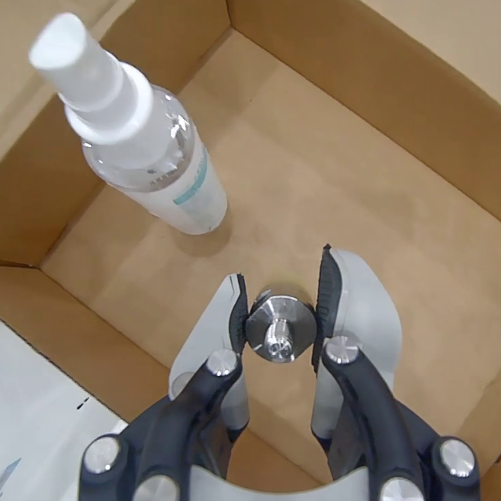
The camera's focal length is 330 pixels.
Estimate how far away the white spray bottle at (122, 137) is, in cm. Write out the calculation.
True size: about 3.5 cm
Edge pixels: (95, 171), (162, 88)
Size in pixels = sqrt((162 - 95)^2 + (171 - 88)^2) = 107 px
Distance = focal length * true size / size in pixels = 330 * 3.5 / 107 = 10.8 cm
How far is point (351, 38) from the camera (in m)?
0.165
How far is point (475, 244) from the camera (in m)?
0.208
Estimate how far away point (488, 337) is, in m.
0.205
